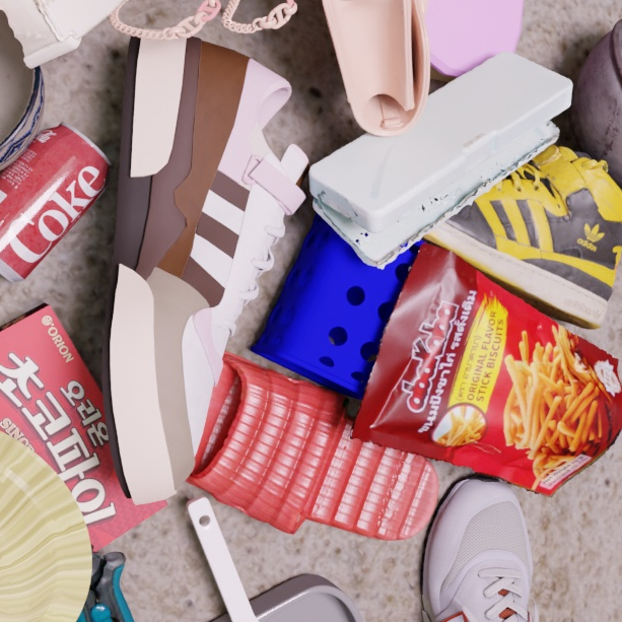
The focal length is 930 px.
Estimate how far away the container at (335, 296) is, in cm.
65.1
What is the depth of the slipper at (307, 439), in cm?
65.8
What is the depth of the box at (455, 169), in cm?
62.4
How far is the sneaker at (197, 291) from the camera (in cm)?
58.2
